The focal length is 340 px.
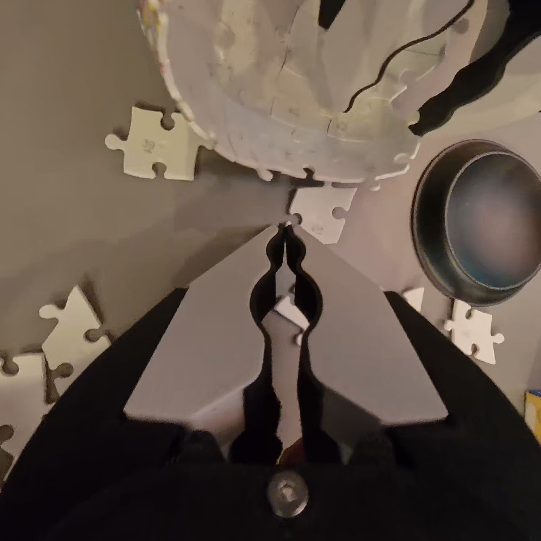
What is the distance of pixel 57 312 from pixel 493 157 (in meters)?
0.210

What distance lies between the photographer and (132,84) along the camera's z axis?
0.137 m

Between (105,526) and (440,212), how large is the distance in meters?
0.168

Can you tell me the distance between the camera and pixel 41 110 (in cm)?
13.0

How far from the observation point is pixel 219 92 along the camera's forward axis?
124 mm

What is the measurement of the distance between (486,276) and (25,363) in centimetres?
20.5

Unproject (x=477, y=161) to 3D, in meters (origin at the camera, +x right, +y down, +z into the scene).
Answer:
(0.105, -0.055, 0.164)

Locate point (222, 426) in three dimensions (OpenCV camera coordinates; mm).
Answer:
(-9, 31, 70)

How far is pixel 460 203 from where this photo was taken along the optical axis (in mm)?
162

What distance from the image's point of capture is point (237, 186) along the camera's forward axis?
149 mm

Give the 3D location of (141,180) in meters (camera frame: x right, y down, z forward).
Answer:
(-0.051, -0.037, 0.139)

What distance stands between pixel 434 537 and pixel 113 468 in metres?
0.049

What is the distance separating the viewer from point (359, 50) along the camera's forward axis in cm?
10.1

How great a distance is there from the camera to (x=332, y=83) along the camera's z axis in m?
0.119

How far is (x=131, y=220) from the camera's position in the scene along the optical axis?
0.456ft

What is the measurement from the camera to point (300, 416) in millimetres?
158
